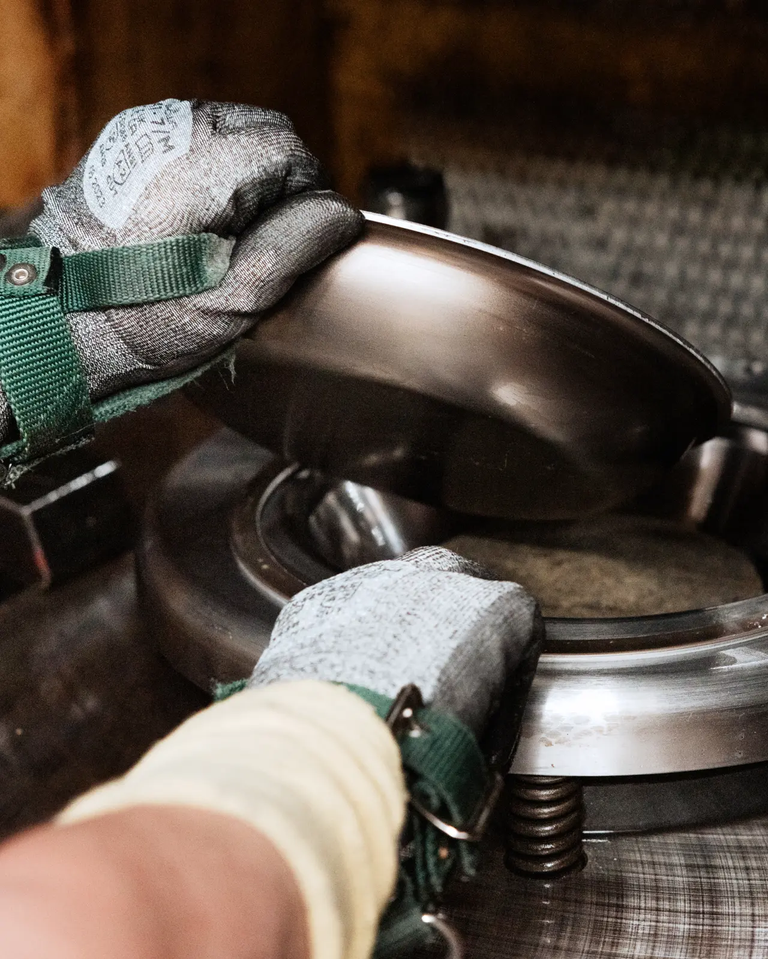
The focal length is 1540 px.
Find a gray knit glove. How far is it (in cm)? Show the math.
Position in the image: (410, 633)
Edges: (272, 630), (540, 636)
Span in the image = sqrt((540 - 272)**2 + (636 - 630)**2) = 268 px
True span ~ 9.4 cm
Distance = focal length * true span / span in the image = 1540 * 9.4 / 268 = 54.0 cm
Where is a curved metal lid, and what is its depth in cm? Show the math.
Position in the image: (466, 379)
Edges: (205, 375), (727, 413)
Span in the image = sqrt((727 - 205)**2 + (413 - 375)**2) = 523 px
True span ~ 22.0 cm
Distance = focal length * true span / span in the image = 1540 * 22.0 / 523 = 64.8 cm
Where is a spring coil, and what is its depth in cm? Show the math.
Position in the image: (545, 826)
Edges: (543, 776), (546, 877)
Span in the image = sqrt((546 - 543)**2 + (877 - 776)**2) = 101 px
True span ~ 4.1 cm
Distance = focal length * true span / span in the image = 1540 * 4.1 / 101 = 62.5 cm
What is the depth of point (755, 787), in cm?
64.9
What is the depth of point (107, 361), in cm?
64.0
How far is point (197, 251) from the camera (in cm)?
62.4
